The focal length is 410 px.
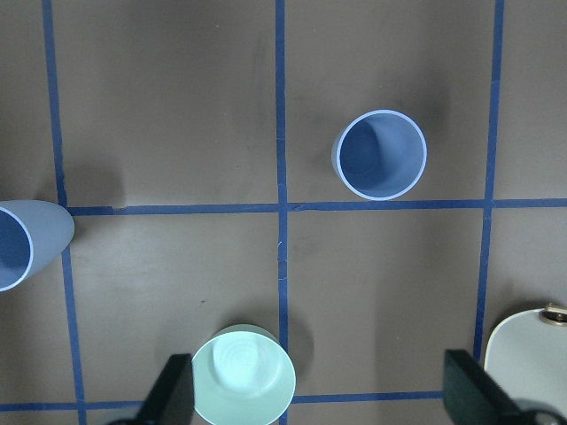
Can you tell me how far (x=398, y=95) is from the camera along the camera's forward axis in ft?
1.471

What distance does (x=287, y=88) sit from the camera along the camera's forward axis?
44.3 cm

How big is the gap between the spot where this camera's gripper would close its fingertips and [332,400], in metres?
0.388

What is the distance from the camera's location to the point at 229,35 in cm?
43.3

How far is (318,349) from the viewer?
493mm

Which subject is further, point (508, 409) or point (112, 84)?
point (112, 84)

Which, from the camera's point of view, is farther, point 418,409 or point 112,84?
point 418,409

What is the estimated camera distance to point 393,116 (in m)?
0.354

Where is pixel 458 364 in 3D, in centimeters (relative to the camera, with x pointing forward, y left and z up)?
(13.3, -5.6, -4.9)

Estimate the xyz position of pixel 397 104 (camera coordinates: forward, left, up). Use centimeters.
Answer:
(45.0, -12.2, 11.8)

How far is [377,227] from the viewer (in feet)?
1.547

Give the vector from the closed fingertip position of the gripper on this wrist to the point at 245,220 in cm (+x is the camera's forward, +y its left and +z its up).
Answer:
(30.5, 5.6, 4.8)

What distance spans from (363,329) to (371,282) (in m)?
0.060

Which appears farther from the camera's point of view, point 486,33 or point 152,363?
point 152,363

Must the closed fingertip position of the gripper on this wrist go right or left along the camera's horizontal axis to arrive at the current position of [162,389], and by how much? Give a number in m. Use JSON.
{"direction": "left", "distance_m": 0.047}

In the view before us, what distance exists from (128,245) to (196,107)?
6.80 inches

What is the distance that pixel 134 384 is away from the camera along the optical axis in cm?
49.3

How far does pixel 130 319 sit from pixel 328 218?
25.8 centimetres

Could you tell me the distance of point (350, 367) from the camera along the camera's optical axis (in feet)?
1.634

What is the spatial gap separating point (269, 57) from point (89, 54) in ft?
0.619

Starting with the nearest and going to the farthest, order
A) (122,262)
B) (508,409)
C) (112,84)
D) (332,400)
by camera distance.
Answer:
(508,409)
(112,84)
(122,262)
(332,400)

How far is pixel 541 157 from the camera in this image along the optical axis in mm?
464

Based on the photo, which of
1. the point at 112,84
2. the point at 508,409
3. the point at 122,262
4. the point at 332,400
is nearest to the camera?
the point at 508,409

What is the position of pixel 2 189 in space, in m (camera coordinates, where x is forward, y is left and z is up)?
(0.452, 0.312, 0.026)

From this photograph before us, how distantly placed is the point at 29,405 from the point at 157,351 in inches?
6.77

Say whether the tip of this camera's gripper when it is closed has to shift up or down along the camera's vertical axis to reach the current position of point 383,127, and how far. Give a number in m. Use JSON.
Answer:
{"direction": "up", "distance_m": 0.143}

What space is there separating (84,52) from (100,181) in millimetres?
136
